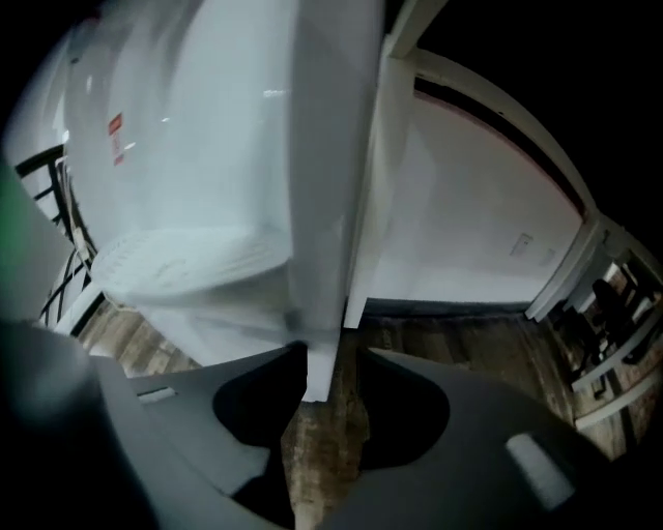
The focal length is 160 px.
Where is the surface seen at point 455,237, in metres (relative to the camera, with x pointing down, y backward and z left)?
(-0.076, -0.329, -0.305)

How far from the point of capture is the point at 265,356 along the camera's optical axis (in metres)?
0.075

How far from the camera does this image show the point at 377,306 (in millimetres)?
503

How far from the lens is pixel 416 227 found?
0.328 metres

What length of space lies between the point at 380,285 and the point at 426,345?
10.68 inches

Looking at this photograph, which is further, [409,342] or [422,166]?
[409,342]

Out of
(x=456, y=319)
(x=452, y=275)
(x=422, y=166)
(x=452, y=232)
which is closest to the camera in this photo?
(x=422, y=166)

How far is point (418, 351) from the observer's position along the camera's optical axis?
43.9 centimetres

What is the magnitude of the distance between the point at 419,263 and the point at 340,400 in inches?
16.99

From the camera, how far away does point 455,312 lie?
48.7 cm

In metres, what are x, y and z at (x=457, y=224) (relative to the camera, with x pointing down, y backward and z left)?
(-0.104, -0.308, -0.297)

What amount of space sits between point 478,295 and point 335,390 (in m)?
0.570

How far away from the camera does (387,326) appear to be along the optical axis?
0.512 metres

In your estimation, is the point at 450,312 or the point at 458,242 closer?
the point at 458,242

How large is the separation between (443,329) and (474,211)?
41.4 centimetres

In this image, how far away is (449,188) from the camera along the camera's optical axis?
10.48 inches

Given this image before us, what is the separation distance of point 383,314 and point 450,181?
438 millimetres

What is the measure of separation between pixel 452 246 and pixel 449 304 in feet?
0.815

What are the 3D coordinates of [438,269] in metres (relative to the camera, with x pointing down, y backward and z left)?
(0.005, -0.392, -0.298)

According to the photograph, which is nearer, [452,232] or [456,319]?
[452,232]

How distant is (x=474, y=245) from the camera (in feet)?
1.092

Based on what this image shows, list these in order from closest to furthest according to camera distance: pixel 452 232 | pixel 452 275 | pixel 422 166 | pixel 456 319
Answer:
pixel 422 166
pixel 452 232
pixel 452 275
pixel 456 319

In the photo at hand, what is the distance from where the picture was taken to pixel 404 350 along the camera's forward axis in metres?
0.449
